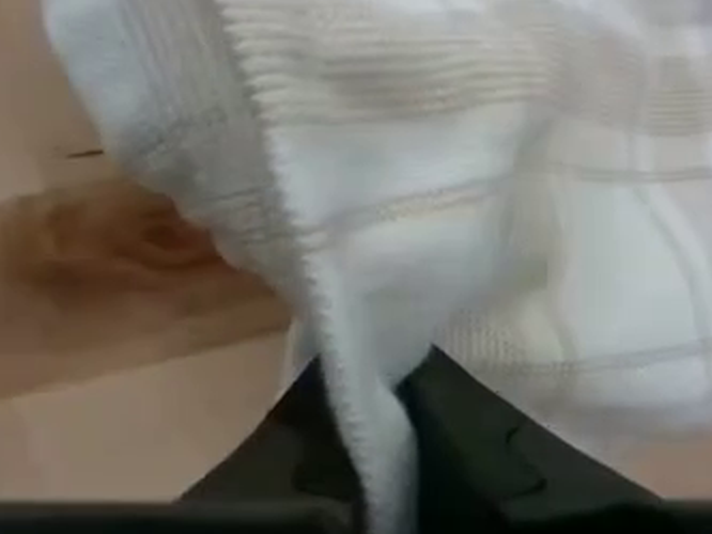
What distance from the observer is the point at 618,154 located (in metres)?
0.17

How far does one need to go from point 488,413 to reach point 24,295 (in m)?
0.12

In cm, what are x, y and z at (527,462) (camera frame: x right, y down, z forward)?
(1.6, 1.8, 6.6)

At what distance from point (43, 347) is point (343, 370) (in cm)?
10.4

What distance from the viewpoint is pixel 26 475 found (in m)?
0.17

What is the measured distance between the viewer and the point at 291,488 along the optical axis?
0.06m

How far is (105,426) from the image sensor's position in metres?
0.17

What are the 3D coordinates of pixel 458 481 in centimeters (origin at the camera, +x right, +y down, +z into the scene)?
(1.0, 2.0, 6.7)

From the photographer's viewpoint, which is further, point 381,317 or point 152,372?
point 152,372

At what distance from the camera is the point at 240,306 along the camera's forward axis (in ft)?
0.56

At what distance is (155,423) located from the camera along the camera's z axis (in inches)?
6.69

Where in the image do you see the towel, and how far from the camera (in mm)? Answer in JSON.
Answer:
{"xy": [360, 370], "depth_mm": 88}

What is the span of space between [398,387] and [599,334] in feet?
0.33

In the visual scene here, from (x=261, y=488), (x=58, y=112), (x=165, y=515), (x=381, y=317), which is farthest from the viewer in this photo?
(x=58, y=112)

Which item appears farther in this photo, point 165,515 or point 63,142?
point 63,142

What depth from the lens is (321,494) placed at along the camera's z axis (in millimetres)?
59

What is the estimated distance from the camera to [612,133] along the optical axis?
0.542 feet
